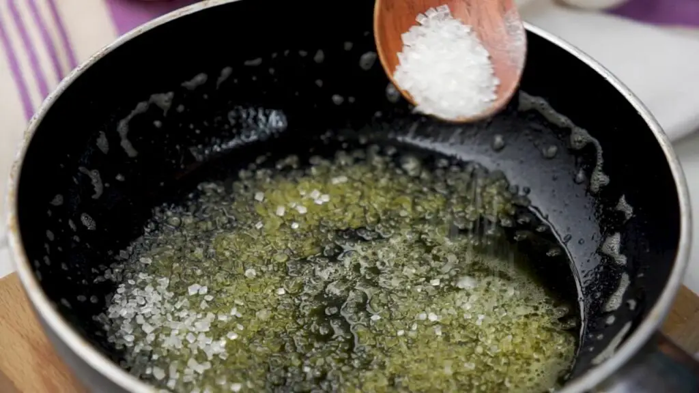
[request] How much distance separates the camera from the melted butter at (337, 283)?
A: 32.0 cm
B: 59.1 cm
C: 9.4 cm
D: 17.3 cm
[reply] A: 32.0 cm
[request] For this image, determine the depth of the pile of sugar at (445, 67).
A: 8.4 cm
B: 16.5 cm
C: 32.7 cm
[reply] C: 32.7 cm
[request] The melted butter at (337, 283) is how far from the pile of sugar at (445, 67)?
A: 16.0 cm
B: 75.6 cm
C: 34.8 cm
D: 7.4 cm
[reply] D: 7.4 cm
